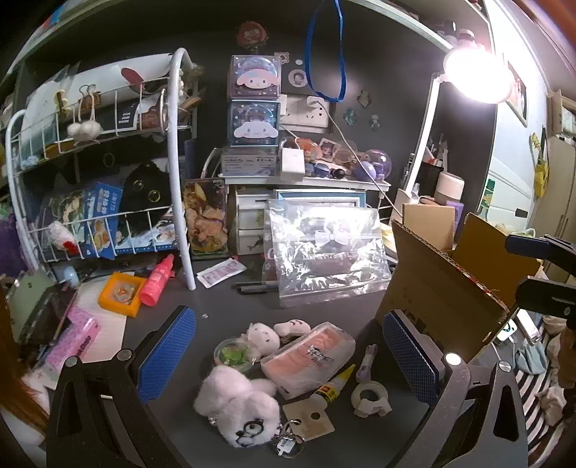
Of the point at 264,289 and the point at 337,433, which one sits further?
the point at 264,289

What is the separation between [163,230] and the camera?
0.995 ft

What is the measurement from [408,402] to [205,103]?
25.07 inches

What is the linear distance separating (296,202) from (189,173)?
0.212 meters

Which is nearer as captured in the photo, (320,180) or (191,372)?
(191,372)

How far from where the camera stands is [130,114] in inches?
7.65

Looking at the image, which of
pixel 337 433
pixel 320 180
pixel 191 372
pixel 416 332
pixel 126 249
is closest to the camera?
pixel 416 332

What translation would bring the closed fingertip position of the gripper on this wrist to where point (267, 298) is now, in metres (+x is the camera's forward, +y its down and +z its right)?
(0.210, 0.048, -0.030)

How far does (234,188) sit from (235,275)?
0.155 metres

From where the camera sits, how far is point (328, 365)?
0.231m

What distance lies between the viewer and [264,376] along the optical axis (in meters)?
0.224

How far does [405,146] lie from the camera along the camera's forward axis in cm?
57.3

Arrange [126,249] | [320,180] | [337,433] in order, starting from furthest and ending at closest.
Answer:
1. [320,180]
2. [126,249]
3. [337,433]

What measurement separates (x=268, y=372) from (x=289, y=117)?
533mm

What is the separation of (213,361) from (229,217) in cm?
25.0

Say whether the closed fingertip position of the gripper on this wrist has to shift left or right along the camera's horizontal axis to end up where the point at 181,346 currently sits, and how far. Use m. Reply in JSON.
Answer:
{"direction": "left", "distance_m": 0.049}

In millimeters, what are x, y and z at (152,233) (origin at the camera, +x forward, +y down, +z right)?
(295, -18, -206)

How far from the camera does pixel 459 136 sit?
0.484m

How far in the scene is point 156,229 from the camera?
29.9cm

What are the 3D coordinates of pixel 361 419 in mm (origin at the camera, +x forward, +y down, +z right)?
(176, 190, 81)

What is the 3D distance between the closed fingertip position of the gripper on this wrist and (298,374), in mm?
142

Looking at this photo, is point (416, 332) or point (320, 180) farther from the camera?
point (320, 180)

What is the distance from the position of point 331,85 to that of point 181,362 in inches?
25.19

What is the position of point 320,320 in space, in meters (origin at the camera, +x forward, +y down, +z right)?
(0.308, 0.109, 0.049)

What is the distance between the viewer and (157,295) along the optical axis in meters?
0.294

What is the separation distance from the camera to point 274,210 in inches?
14.05

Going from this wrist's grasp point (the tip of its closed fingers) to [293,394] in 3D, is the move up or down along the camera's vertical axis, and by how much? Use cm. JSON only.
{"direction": "down", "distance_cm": 12.2}
